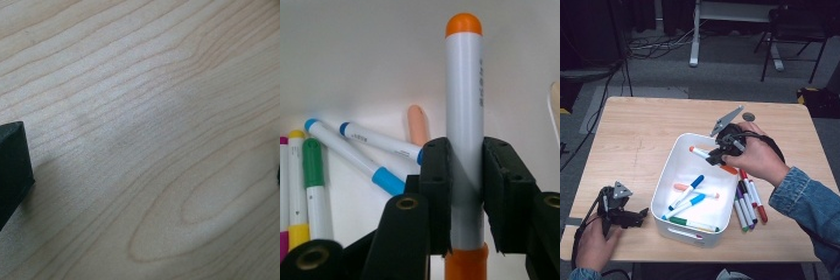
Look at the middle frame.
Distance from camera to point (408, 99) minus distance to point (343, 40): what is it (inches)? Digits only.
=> 3.1
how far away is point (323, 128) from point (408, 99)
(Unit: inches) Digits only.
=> 3.4
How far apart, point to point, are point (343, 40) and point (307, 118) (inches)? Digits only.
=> 4.3
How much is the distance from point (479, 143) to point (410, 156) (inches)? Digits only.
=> 6.2
